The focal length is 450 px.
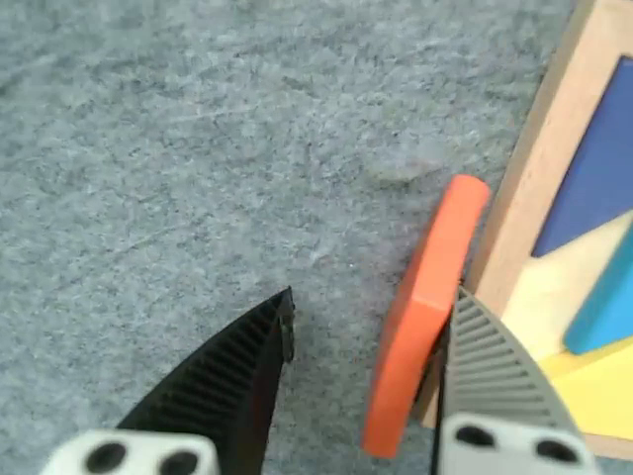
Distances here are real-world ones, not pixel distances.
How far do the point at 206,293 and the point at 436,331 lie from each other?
2.48 inches

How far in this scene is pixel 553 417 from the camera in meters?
0.077

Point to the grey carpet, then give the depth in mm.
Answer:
[199, 130], 106 mm

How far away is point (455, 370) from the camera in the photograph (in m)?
0.090

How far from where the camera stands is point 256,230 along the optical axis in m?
0.117

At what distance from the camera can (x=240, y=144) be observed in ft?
0.351

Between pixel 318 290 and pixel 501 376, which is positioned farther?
pixel 318 290

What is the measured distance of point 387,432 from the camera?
0.115m

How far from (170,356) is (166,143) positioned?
66mm

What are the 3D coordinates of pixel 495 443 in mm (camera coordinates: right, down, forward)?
(29, 34, 73)

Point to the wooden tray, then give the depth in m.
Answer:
(539, 159), 0.099 m

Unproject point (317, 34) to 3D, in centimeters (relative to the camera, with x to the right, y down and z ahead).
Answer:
(0.0, -4.4, 9.6)

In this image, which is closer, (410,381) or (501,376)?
(501,376)

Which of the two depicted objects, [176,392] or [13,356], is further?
[13,356]

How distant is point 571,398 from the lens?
128mm

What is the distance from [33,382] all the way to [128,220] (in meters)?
0.069

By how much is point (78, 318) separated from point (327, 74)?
98 millimetres

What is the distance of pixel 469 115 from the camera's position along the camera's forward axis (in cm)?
10.3

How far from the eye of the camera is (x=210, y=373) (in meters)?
0.095
